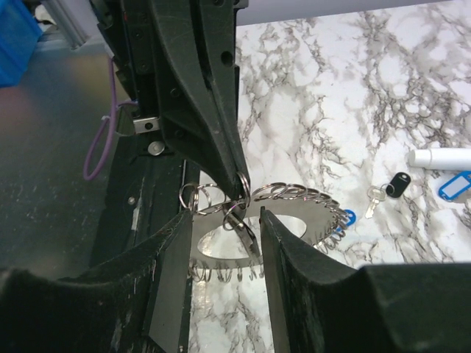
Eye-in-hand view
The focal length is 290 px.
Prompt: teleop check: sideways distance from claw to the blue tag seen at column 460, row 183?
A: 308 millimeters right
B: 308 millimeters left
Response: A

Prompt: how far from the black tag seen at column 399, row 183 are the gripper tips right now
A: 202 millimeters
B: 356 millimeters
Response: B

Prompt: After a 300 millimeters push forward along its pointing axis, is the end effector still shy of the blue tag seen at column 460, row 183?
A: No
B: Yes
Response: A

